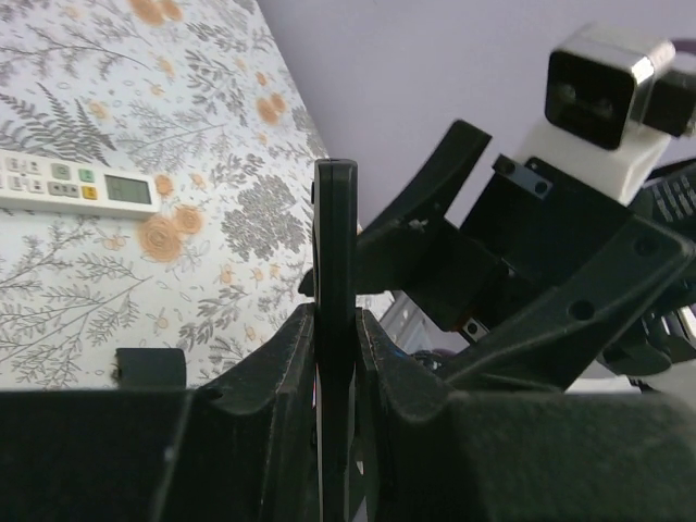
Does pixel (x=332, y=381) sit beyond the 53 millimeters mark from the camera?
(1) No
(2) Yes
(2) Yes
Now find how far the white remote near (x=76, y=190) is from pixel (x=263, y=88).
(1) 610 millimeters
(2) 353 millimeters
(2) 353 millimeters
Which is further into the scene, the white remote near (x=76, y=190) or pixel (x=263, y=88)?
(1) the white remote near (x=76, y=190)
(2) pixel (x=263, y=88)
(2) pixel (x=263, y=88)
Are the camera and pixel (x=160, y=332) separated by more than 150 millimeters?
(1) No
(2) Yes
(2) Yes
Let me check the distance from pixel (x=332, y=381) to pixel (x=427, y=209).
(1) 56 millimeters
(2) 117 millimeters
(2) 117 millimeters
